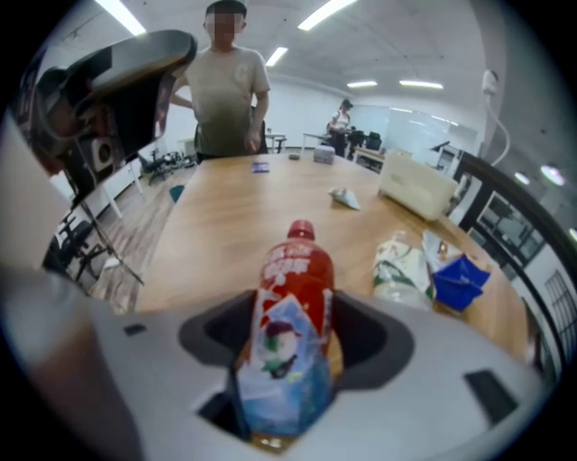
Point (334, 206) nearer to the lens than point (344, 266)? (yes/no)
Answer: No
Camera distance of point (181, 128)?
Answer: Point (181, 128) has a depth from the camera of 318 centimetres.
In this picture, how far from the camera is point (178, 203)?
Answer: Point (178, 203) is at a depth of 26 centimetres.
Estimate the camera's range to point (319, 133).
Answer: The image puts point (319, 133) at a depth of 520 centimetres.
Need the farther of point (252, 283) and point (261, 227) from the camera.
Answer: Given point (252, 283) and point (261, 227), the farther one from the lens is point (261, 227).
